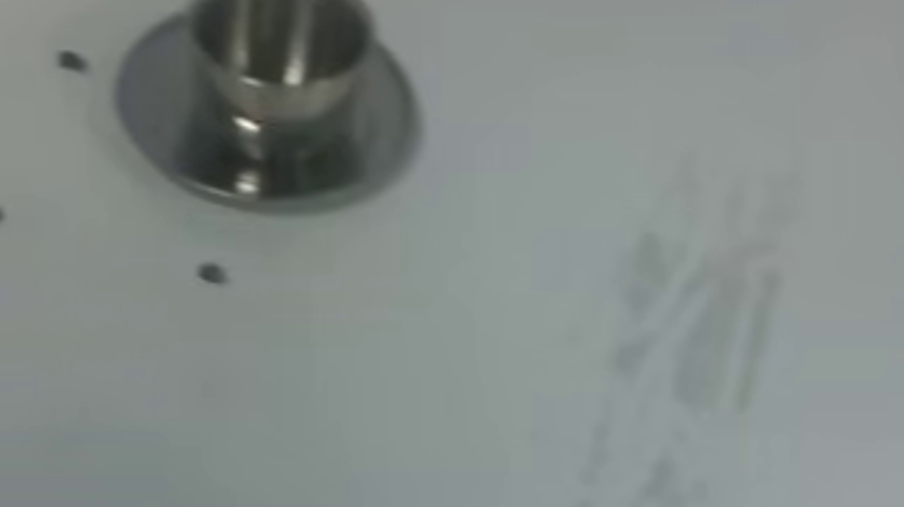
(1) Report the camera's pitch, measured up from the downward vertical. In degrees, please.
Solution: 46
